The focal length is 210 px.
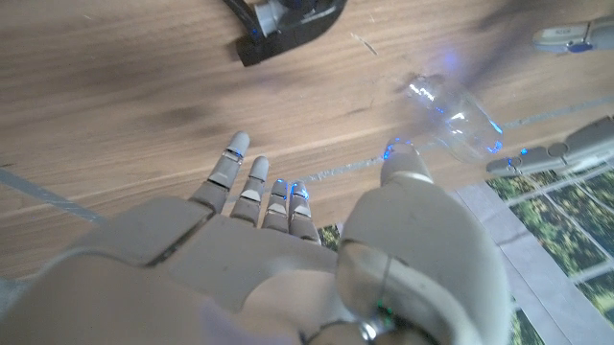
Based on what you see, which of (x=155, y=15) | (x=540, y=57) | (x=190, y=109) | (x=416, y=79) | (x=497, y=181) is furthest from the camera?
(x=497, y=181)

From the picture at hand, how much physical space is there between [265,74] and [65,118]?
0.565 ft

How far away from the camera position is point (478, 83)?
29.0cm

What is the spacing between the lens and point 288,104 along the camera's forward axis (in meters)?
0.233

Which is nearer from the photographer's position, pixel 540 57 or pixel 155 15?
pixel 155 15

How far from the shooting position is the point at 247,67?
19.1 centimetres

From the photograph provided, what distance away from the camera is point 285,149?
0.948 feet

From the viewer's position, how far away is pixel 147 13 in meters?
0.144

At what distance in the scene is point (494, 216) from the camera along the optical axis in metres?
0.591

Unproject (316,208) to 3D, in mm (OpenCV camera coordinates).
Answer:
(12, 57, 468)

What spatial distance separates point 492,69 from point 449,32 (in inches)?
4.42

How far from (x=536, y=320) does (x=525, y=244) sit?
0.533 feet

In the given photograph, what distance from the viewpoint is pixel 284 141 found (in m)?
0.277

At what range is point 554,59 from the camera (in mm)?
294

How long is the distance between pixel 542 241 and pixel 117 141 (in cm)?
87.5

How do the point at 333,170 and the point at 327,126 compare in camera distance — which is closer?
the point at 327,126

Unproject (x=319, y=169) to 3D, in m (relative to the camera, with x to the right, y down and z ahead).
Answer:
(0.015, -0.017, 0.350)

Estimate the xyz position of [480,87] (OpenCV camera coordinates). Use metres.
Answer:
(0.235, -0.119, 0.298)

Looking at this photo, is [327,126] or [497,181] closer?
[327,126]

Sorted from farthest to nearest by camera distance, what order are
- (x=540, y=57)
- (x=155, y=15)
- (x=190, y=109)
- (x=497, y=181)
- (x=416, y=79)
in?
(x=497, y=181), (x=540, y=57), (x=416, y=79), (x=190, y=109), (x=155, y=15)

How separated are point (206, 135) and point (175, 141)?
3.3cm

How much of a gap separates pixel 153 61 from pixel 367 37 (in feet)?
0.597

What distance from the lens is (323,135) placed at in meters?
0.288
